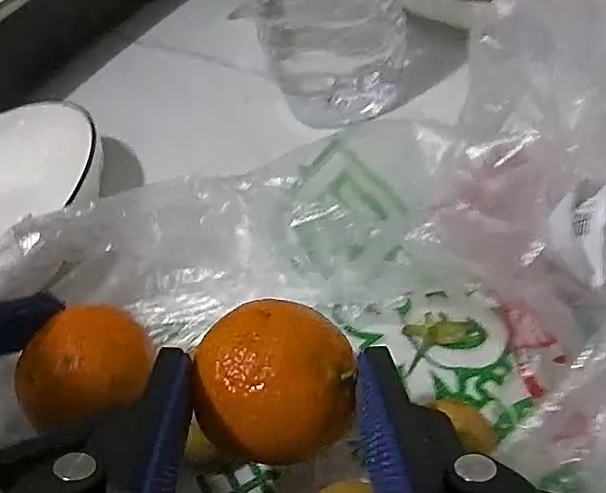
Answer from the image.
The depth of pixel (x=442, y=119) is 9.4 inches.
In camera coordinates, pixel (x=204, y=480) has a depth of 5.9 inches.
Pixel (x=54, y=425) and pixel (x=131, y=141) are 7.4 inches apart.
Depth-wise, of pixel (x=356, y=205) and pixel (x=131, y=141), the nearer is pixel (x=356, y=205).
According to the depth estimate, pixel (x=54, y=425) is 5.4 inches from the camera.
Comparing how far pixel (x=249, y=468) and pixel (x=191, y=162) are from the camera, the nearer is pixel (x=249, y=468).
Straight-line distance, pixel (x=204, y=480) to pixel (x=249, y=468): 0.5 inches.
